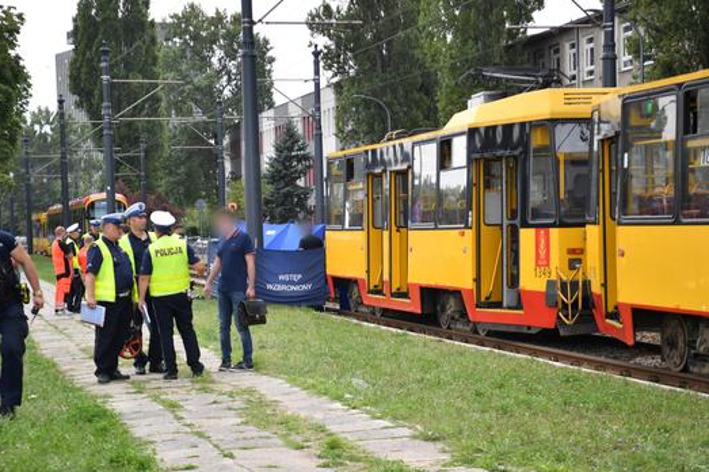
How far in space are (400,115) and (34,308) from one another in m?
51.8

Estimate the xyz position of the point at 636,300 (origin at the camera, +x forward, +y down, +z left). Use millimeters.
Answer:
(14844, 666, -2916)

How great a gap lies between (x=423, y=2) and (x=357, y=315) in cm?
3298

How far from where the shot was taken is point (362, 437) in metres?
9.73

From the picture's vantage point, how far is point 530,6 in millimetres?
54584

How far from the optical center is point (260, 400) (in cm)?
1215

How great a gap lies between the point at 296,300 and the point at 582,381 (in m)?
15.1

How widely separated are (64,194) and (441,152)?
89.3 ft

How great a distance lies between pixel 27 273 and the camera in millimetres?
11445

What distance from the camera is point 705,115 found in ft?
43.8

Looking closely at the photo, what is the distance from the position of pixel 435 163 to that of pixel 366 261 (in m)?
4.19

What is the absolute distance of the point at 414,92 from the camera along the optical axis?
62815 millimetres

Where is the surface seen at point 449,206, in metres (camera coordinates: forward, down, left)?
(20.50, -0.42, -1.36)

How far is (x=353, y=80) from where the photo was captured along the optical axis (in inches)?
2526

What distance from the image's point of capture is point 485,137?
63.3 feet

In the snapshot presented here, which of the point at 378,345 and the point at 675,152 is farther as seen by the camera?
the point at 378,345

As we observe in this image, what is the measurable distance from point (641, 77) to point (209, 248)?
12.4m

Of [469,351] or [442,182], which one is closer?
[469,351]

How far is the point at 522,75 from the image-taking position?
911 inches

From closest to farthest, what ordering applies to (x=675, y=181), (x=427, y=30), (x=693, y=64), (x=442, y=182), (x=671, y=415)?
(x=671, y=415) → (x=675, y=181) → (x=442, y=182) → (x=693, y=64) → (x=427, y=30)

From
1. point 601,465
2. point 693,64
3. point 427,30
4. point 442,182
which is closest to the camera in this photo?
point 601,465

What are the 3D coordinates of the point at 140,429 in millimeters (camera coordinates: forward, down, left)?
(10561, 1426, 1581)

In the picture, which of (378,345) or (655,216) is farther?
(378,345)
